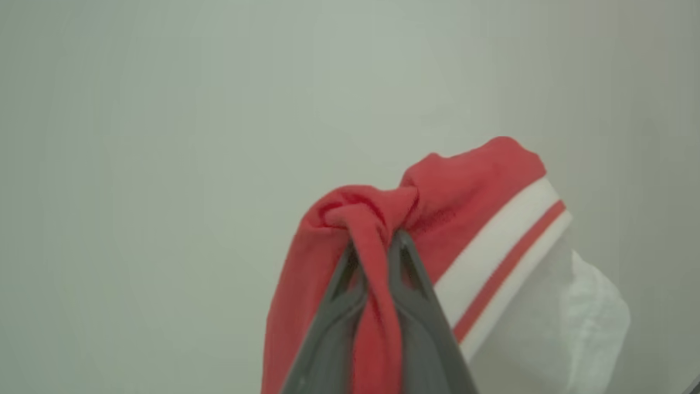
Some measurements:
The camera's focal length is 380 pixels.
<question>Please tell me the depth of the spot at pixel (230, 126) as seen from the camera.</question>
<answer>Around 42.9 cm</answer>
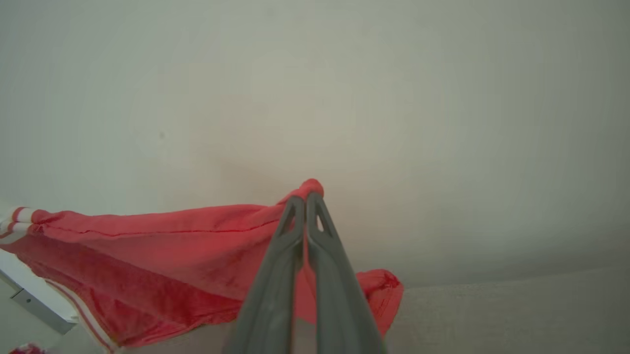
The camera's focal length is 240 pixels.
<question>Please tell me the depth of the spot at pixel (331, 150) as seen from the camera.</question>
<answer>Around 33.5 cm</answer>
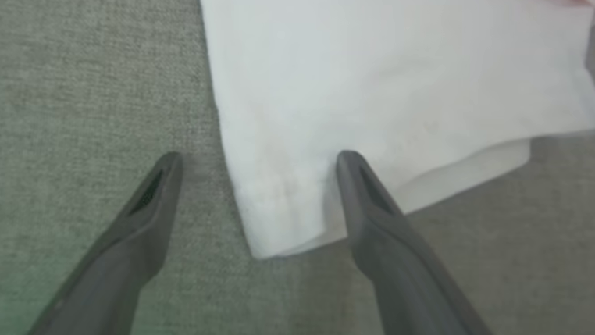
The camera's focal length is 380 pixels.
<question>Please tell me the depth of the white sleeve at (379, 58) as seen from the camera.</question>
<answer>Around 13.2 cm</answer>
